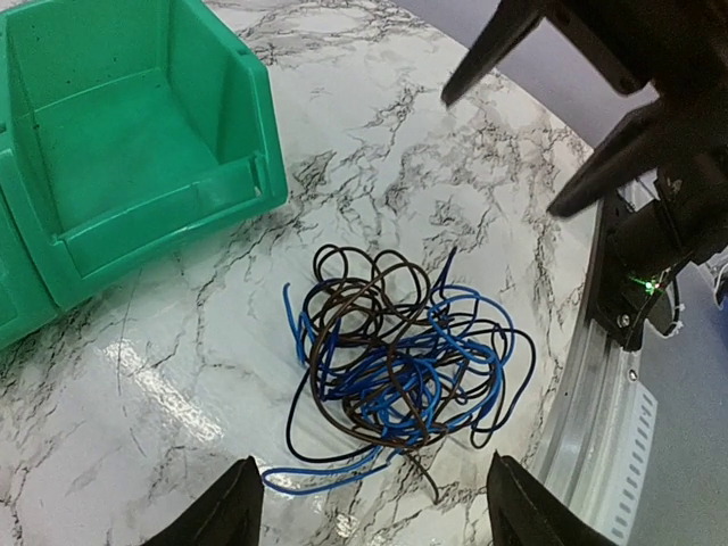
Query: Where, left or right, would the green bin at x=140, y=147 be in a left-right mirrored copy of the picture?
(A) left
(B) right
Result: (B) right
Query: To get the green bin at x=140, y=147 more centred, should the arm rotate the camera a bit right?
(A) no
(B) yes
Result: (A) no
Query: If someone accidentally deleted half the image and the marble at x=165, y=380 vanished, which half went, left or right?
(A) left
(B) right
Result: (A) left
